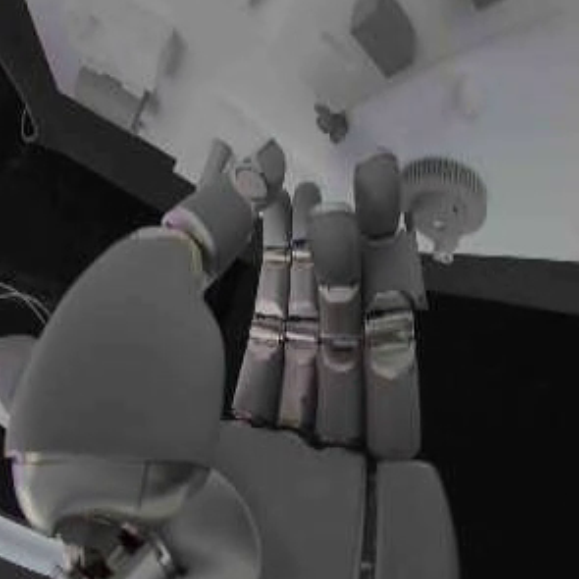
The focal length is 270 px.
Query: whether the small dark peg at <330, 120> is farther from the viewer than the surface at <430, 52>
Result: yes
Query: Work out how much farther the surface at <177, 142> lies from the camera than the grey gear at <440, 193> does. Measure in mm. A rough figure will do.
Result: 91 mm
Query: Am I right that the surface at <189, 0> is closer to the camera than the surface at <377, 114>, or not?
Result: yes
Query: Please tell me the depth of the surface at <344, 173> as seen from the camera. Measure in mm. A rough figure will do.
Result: 194 mm
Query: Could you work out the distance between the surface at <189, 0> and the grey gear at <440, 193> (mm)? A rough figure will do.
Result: 162 mm
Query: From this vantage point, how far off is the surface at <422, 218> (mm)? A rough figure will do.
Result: 166 mm
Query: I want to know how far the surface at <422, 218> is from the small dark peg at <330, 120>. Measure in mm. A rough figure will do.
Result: 80 mm
